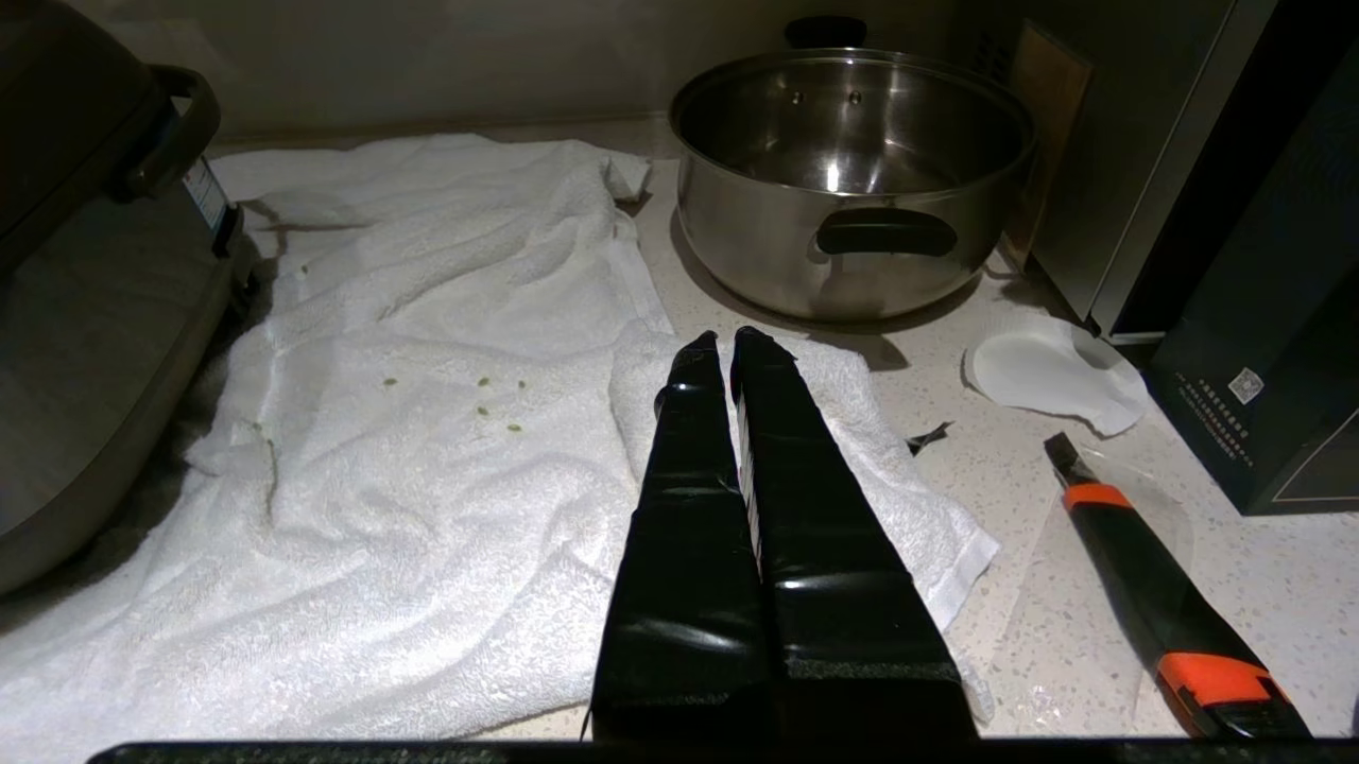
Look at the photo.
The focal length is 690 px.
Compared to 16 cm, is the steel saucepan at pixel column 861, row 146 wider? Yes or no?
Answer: yes
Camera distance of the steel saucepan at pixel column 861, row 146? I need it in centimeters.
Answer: 58.4
